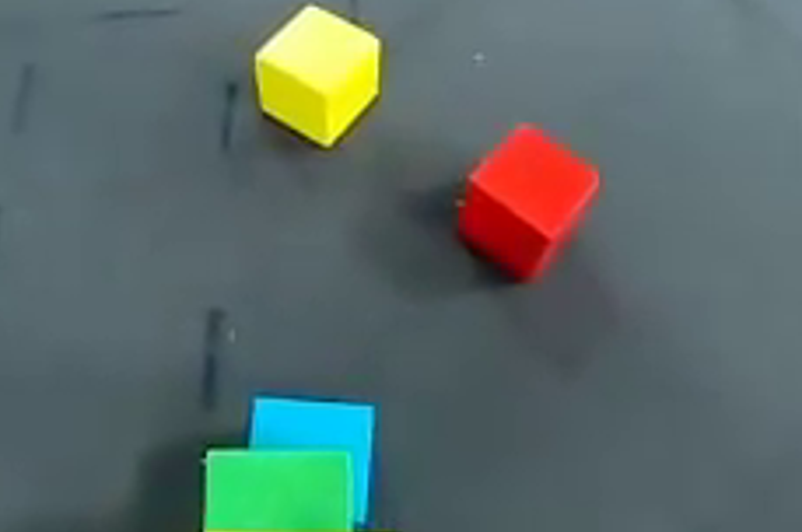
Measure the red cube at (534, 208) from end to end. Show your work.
Physical span ~ 3.3 cm
Edge pixels: (476, 168), (568, 232)
Span in the image = sqrt((568 - 476)**2 + (232 - 168)**2) = 112 px
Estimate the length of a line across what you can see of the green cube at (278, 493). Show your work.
Physical span ~ 3.0 cm
Edge pixels: (204, 493), (351, 493)
Span in the image = 351 - 204 = 147 px
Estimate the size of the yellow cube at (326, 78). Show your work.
Physical span ~ 3.8 cm
Edge pixels: (277, 36), (362, 109)
Span in the image = sqrt((362 - 277)**2 + (109 - 36)**2) = 112 px
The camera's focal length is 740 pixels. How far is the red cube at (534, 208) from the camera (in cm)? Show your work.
Distance = focal length * physical span / span in the image = 740 * 3.3 / 112 = 21.8 cm
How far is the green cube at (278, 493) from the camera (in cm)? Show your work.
Distance = focal length * physical span / span in the image = 740 * 3.0 / 147 = 15.1 cm
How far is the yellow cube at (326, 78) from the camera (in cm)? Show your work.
Distance = focal length * physical span / span in the image = 740 * 3.8 / 112 = 25.1 cm
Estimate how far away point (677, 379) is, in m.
0.212
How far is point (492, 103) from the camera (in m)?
0.257
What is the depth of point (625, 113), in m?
0.254
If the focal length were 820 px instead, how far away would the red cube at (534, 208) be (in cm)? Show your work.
Distance = focal length * physical span / span in the image = 820 * 3.3 / 112 = 24.2 cm
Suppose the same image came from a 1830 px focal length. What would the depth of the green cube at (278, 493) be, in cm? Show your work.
Distance = focal length * physical span / span in the image = 1830 * 3.0 / 147 = 37.3 cm
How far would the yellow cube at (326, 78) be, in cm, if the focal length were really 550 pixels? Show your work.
Distance = focal length * physical span / span in the image = 550 * 3.8 / 112 = 18.7 cm
